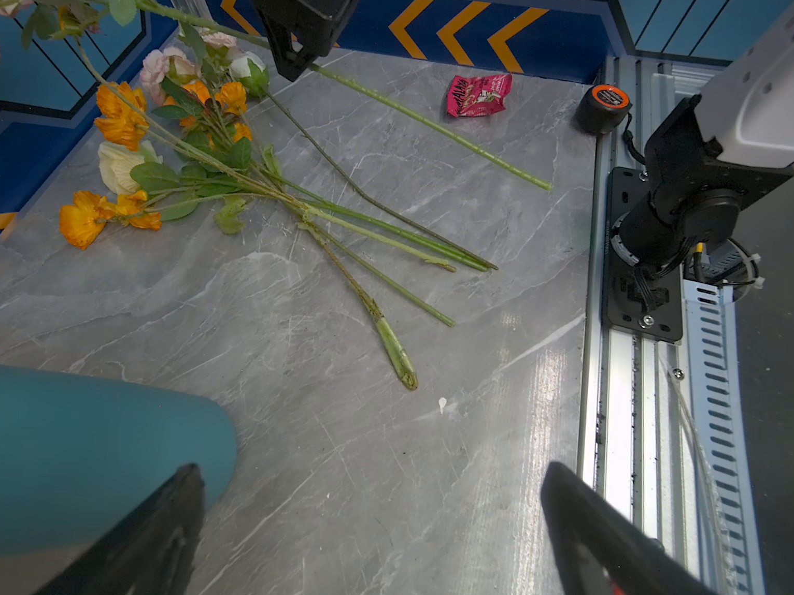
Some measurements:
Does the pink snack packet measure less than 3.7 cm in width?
nope
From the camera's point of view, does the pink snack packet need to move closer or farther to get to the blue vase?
closer
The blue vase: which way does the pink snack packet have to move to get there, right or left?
left
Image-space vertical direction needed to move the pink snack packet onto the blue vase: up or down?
down
